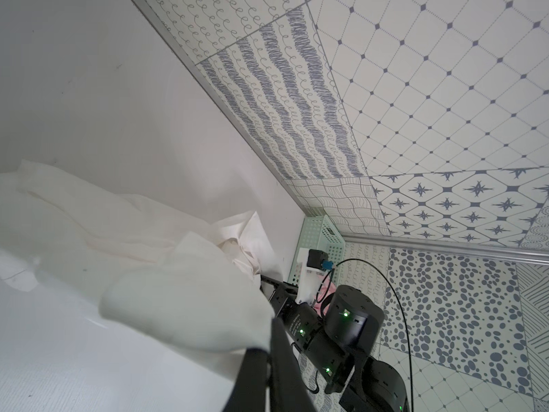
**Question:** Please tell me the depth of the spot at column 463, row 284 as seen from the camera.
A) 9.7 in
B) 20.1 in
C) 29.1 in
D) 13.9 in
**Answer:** C)

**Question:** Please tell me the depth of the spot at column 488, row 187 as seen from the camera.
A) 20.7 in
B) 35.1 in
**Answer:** A)

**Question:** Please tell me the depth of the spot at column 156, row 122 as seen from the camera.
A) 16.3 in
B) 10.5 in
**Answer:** A)

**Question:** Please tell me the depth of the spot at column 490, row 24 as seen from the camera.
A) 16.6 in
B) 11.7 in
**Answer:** B)

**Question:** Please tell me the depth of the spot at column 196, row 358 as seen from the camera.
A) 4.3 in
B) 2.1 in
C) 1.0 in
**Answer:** A)

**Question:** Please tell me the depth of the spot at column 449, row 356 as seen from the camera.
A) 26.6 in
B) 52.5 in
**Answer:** A)

